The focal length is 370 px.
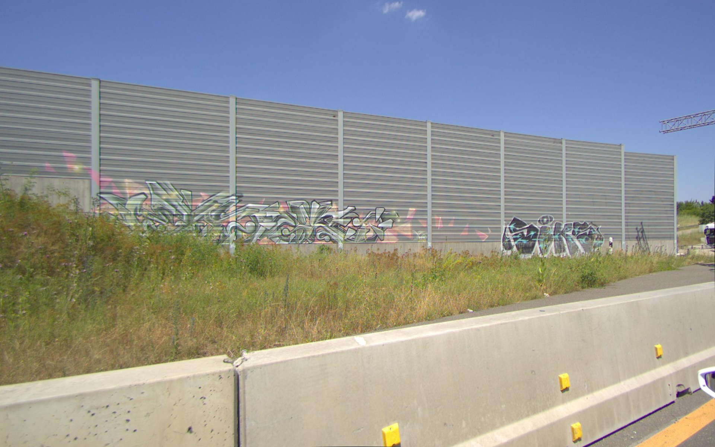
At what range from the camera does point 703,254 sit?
20281mm

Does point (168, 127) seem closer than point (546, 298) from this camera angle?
No

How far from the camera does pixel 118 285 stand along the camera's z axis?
6969 mm

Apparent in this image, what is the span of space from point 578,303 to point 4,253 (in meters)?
10.6

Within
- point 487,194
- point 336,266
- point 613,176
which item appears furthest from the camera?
point 613,176

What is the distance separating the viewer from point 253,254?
9.31 m

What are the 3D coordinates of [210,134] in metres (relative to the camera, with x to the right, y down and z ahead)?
(-5.10, -3.02, 12.53)

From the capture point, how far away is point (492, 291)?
792 cm

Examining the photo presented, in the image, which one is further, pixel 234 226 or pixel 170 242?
pixel 234 226

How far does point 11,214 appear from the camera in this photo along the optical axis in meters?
6.90

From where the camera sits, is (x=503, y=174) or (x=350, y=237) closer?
(x=350, y=237)

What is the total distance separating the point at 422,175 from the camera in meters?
15.7

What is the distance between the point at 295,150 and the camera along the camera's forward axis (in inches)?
536

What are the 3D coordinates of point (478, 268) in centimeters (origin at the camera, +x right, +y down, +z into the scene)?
(337, 115, 1041)

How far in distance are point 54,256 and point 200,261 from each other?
102 inches

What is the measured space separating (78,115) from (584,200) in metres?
21.9

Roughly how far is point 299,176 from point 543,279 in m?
8.73

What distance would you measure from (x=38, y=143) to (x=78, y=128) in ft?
3.57

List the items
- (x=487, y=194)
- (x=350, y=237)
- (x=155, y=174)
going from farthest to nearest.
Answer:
(x=487, y=194)
(x=350, y=237)
(x=155, y=174)

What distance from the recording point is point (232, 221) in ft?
42.0

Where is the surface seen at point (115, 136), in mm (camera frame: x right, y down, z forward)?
(-7670, -2699, 11503)

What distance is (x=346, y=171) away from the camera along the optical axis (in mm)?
14373

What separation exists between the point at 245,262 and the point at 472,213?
10.8m
